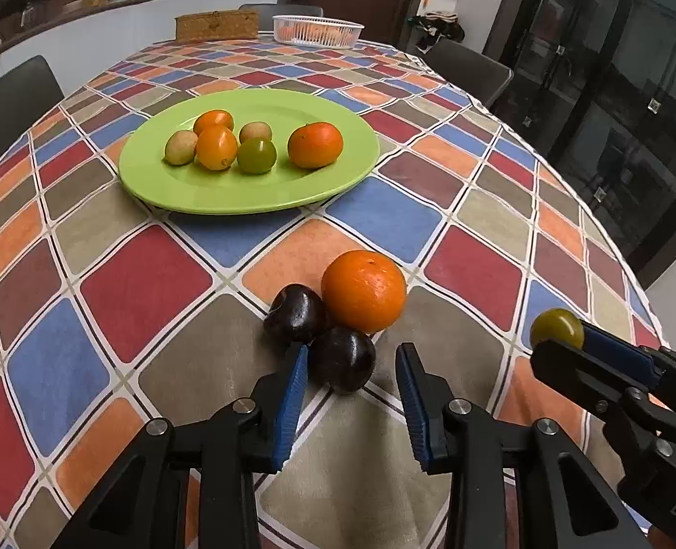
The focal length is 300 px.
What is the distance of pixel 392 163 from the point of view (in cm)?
25.7

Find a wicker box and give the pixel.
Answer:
(217, 27)

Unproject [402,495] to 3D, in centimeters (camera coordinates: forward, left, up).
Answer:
(10.0, -2.6, -9.4)

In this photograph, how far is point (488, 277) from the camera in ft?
0.62

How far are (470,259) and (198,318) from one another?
0.574 ft

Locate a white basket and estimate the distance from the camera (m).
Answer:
[317, 31], 0.564 m

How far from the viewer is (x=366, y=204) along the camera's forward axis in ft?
0.69

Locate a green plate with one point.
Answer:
(258, 197)

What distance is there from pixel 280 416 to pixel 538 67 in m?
1.92

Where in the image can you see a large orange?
[363, 291]

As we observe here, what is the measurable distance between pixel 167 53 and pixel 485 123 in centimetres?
75.7

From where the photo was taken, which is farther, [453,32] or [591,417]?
[453,32]

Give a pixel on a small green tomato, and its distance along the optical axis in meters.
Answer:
[256, 156], 0.194 meters

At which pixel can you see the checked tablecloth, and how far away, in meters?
(136, 280), 0.141 meters

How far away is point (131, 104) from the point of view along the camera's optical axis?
290 millimetres

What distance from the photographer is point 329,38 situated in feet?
1.95

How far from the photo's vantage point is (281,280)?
159mm

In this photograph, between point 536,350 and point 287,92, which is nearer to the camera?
point 536,350

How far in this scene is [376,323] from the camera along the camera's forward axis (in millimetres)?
127

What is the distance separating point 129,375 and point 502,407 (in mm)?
188

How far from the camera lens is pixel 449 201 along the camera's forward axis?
0.770ft

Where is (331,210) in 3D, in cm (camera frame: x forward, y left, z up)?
(20.1, 0.5, 4.4)

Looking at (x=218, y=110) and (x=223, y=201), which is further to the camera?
(x=218, y=110)
